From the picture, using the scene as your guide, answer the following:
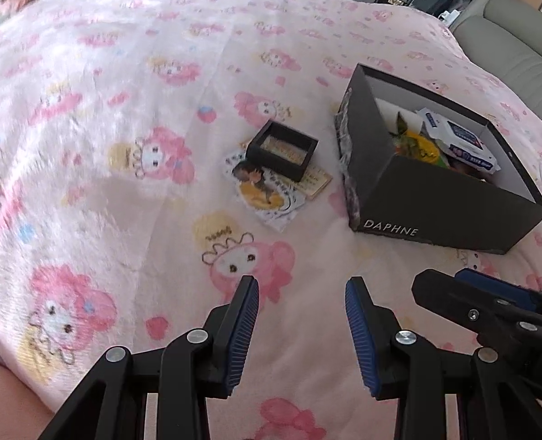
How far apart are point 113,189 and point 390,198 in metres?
0.276

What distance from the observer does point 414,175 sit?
0.785 ft

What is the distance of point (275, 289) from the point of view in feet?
0.754

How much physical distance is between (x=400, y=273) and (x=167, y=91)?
1.233ft

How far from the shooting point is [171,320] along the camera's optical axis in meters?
0.188

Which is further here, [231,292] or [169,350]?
[231,292]

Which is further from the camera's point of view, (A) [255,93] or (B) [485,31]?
(B) [485,31]

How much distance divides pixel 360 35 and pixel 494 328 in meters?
0.989

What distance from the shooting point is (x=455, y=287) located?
10.0 centimetres

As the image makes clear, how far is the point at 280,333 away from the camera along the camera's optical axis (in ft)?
0.683

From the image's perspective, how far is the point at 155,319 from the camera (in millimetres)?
184

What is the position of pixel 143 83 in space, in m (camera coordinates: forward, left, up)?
(0.339, 0.188, 0.192)

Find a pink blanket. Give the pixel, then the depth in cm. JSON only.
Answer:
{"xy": [119, 107], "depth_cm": 30.1}

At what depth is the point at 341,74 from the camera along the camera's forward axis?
20.70 inches

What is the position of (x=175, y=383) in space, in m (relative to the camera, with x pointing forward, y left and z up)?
(0.060, 0.025, -0.042)

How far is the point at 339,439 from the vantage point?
0.164 m

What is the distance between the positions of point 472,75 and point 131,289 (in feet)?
3.401

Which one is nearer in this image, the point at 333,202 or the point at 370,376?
the point at 370,376
